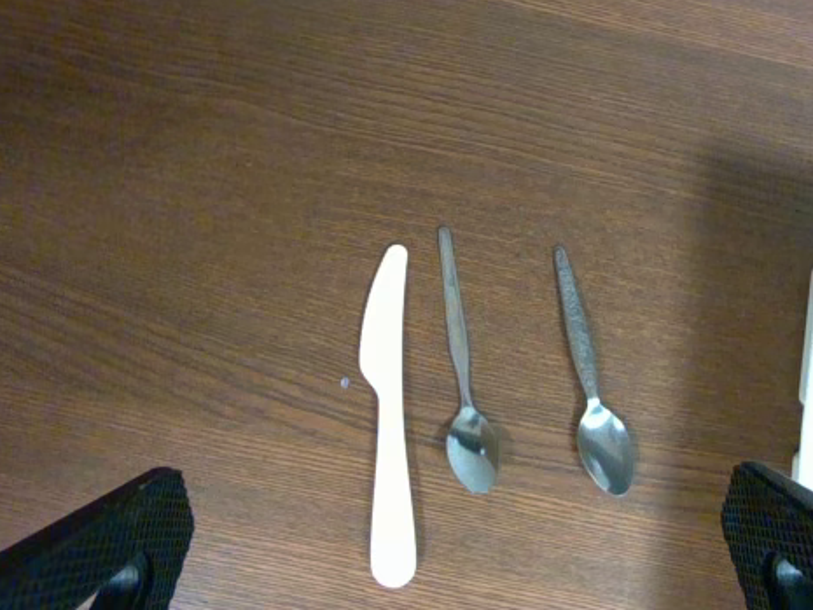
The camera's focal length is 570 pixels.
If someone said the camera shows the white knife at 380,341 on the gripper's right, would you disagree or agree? disagree
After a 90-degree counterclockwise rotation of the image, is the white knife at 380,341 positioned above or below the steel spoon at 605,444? below
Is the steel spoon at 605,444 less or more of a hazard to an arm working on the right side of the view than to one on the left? more
